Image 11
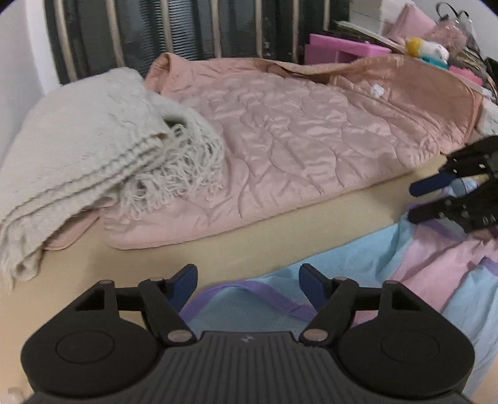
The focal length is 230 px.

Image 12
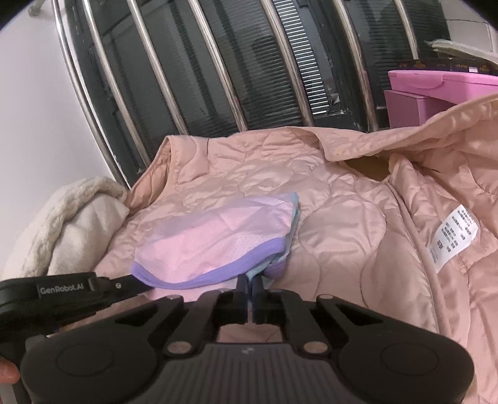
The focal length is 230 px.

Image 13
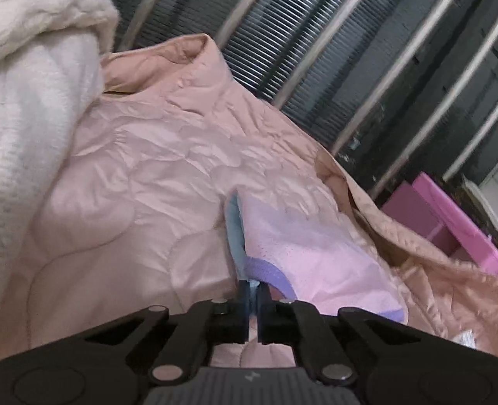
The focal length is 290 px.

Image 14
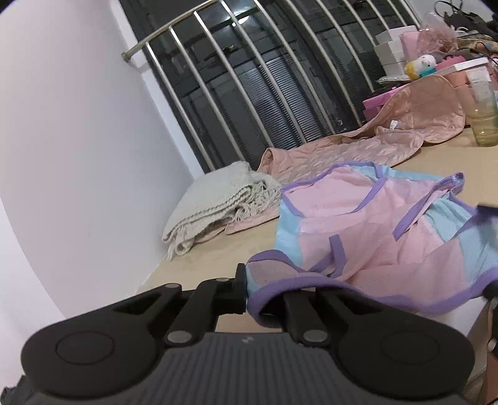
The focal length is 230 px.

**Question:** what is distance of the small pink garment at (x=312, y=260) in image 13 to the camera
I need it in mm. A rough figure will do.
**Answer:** 197

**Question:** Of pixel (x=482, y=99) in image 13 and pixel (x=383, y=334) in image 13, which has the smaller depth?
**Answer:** pixel (x=383, y=334) in image 13

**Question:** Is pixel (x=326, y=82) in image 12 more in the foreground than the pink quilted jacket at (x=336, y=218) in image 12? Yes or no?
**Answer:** no

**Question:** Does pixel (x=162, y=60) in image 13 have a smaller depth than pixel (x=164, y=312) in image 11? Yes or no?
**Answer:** no

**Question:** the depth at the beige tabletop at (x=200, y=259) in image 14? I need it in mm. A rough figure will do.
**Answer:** 487

